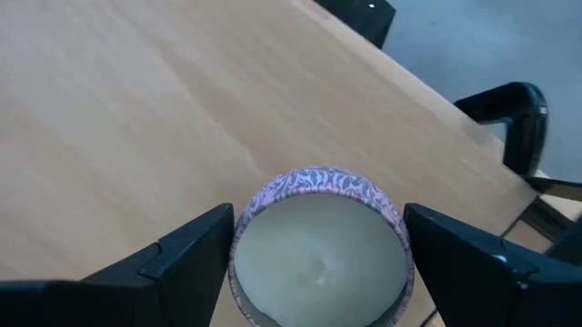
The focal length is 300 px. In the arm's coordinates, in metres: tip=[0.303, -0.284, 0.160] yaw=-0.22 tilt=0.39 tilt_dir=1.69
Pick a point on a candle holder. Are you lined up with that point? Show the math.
Candle holder: at (312, 193)
Where the gripper would land: (325, 213)
Gap right in the image ≈ -0.003 m
Gap up in the image ≈ 0.010 m
Image right, in the arm's axes = (cos(yaw), sin(yaw)) = (cos(-0.22), sin(-0.22)) = (0.976, -0.218)
Image up, in the arm's axes = (-sin(yaw), cos(yaw)) = (0.218, 0.976)
Move = gap right · image right + gap up · image up = -0.003 · (0.976, -0.218) + 0.010 · (0.218, 0.976) = (-0.001, 0.010) m
New position = tip + move = (0.303, -0.284) + (-0.001, 0.010) = (0.302, -0.274) m
Distance to move = √((-0.001)² + 0.010²) = 0.010 m
Lined up (within 0.02 m)? 0.010 < 0.02, so yes
